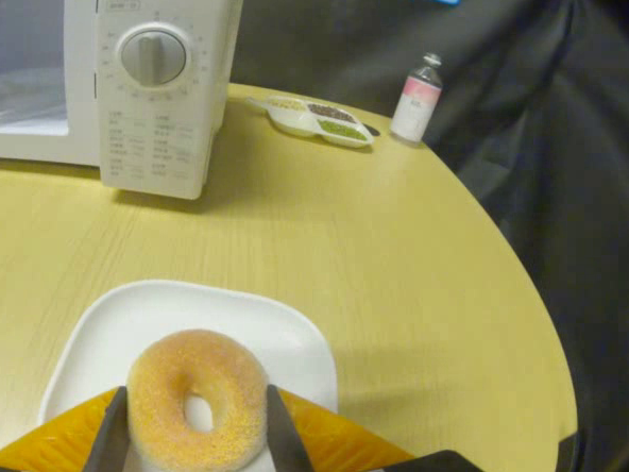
Query: i need the depth for the divided dish at pixel (x=321, y=119)
A) 48.6 centimetres
B) 83.6 centimetres
C) 143.8 centimetres
D) 28.2 centimetres
Result: A) 48.6 centimetres
Query: Depth reading at the white plate at pixel (x=172, y=309)?
A) 16.8 centimetres
B) 172.7 centimetres
C) 36.5 centimetres
D) 79.4 centimetres
Result: A) 16.8 centimetres
Query: What's the depth of the white microwave at pixel (x=151, y=66) in this frame?
A) 7.5 centimetres
B) 16.0 centimetres
C) 34.0 centimetres
Result: B) 16.0 centimetres
